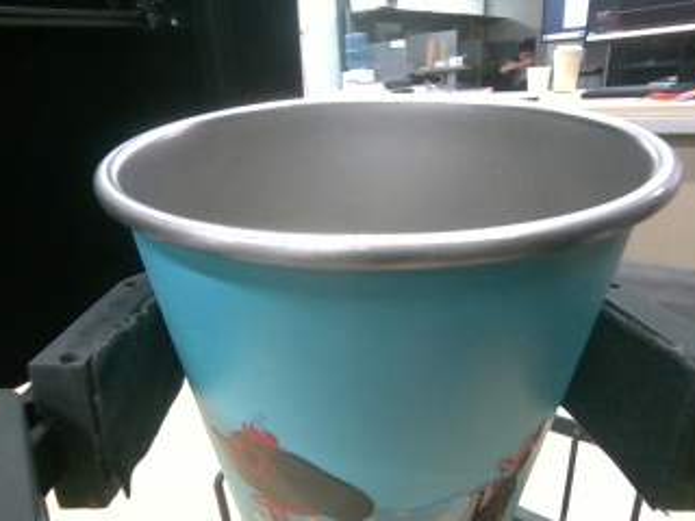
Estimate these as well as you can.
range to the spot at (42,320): 37.1 inches
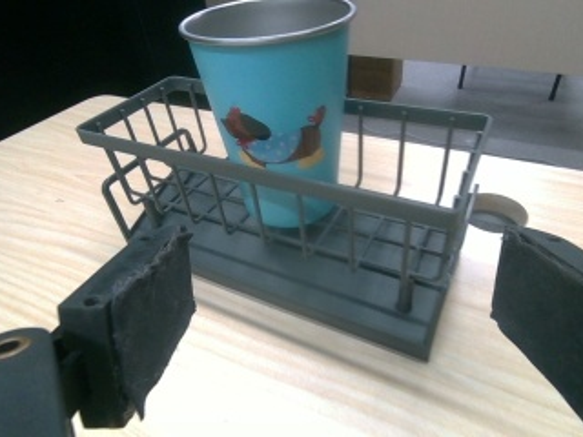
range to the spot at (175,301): 3.5 inches
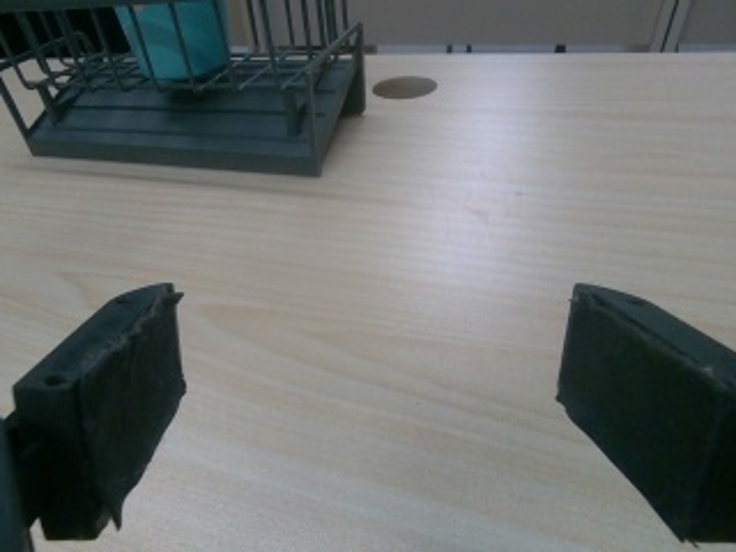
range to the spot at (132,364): 2.9 inches
